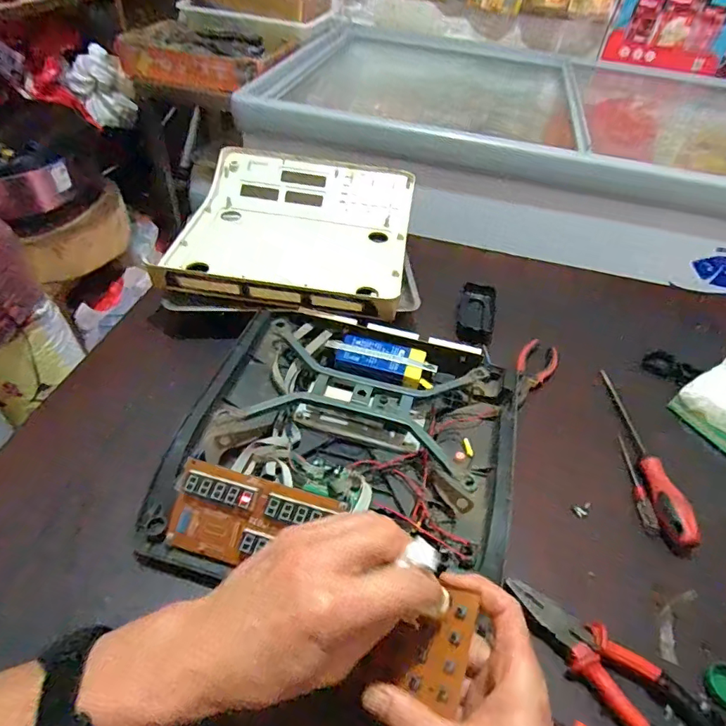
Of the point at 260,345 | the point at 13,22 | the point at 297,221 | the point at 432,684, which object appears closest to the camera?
the point at 432,684

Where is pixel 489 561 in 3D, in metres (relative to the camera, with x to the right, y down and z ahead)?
(0.110, 0.171, 0.419)

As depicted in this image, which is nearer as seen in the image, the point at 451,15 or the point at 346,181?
the point at 346,181

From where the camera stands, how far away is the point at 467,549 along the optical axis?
0.428 metres

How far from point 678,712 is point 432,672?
0.827 feet

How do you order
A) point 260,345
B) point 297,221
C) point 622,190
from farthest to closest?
point 622,190 → point 297,221 → point 260,345

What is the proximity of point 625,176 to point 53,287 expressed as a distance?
4.870ft

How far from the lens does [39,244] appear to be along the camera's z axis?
1.259 metres

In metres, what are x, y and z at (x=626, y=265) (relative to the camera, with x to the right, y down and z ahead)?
(0.700, -0.259, 1.291)

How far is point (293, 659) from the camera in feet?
0.790

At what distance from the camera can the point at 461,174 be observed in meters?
1.449

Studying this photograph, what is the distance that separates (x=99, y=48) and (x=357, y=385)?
189.9 centimetres

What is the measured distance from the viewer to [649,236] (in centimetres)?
125.4

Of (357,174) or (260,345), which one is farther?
(357,174)

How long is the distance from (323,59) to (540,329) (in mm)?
1590

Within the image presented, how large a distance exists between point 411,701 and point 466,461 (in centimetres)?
25.2

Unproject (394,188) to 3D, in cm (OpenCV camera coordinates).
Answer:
(5.4, -29.8, 83.0)

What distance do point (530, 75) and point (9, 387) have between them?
6.444ft

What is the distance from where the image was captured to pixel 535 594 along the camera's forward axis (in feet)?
1.426

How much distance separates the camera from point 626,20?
1740 mm

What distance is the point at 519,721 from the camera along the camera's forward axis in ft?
0.896

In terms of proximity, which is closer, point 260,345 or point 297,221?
point 260,345

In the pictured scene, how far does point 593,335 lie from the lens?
0.741m
